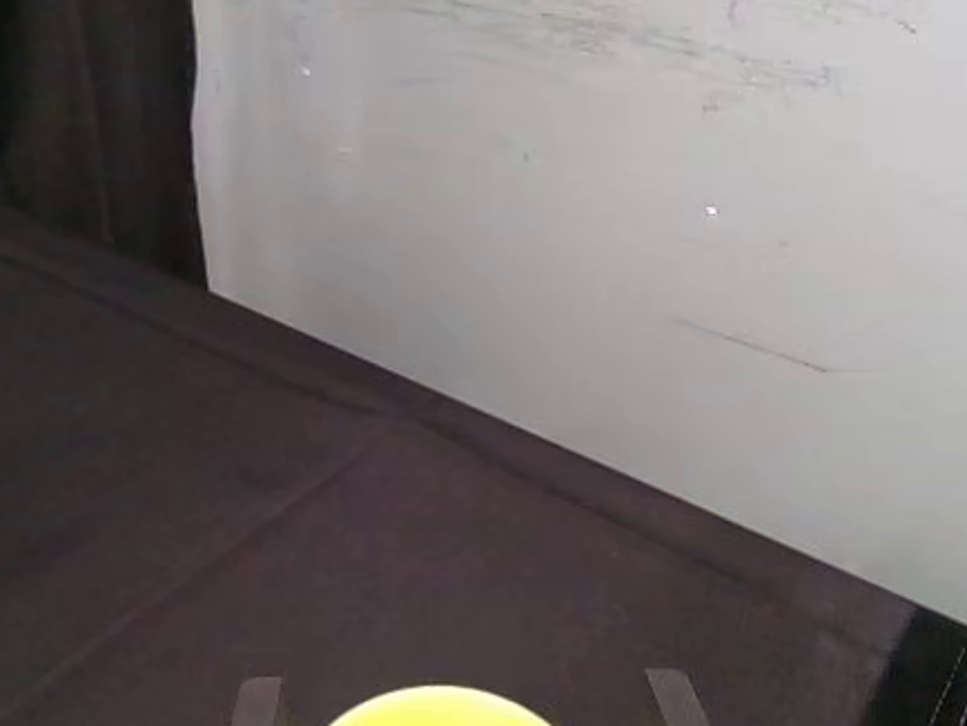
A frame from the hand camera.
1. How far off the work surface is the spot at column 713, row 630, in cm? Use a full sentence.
The spot at column 713, row 630 is 0.0 cm above the work surface.
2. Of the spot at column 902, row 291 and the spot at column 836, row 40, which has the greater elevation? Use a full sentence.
The one that's higher is the spot at column 836, row 40.
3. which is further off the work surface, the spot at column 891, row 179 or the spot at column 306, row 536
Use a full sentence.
Of the spot at column 891, row 179 and the spot at column 306, row 536, the spot at column 891, row 179 is higher.
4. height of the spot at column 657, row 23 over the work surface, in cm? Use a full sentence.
Relative to the work surface, the height of the spot at column 657, row 23 is 15.5 cm.
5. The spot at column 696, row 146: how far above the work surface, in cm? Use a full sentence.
Relative to the work surface, the height of the spot at column 696, row 146 is 8.3 cm.
